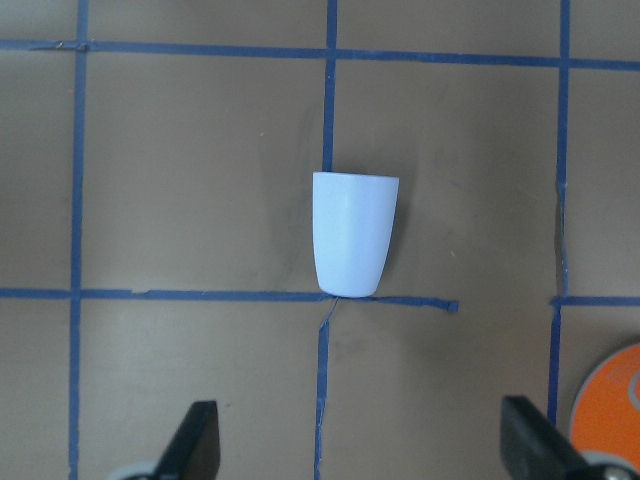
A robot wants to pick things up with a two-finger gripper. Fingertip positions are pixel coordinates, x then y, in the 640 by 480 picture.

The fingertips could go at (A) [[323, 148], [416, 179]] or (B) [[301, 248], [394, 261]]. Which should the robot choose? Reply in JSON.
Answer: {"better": "B", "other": "slips"}

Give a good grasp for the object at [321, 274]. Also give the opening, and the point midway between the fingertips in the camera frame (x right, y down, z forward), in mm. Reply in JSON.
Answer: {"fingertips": [[302, 233], [398, 240]], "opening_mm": 90, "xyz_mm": [27, -5, 433]}

